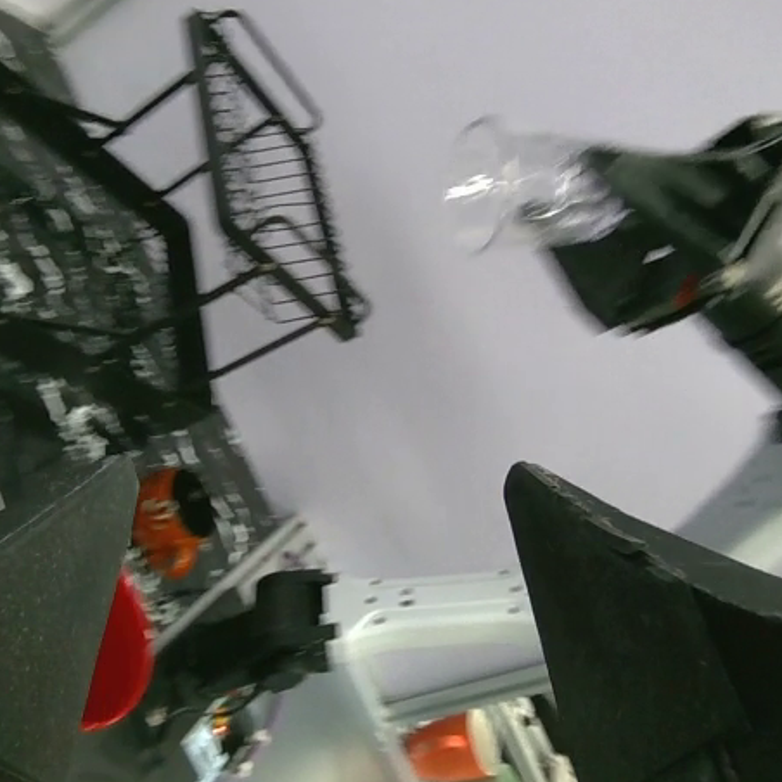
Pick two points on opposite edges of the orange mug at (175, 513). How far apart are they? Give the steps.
True size ~ 9.7 cm
Edge pixels: (166, 575), (183, 469)
Size in the image = sqrt((183 - 166)**2 + (575 - 469)**2) = 107 px
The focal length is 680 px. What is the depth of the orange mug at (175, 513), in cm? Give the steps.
Distance from the camera = focal length * true size / size in the image = 680 * 9.7 / 107 = 61.6 cm
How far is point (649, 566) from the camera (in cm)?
9.0
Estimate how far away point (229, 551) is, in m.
0.746
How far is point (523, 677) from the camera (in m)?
0.838
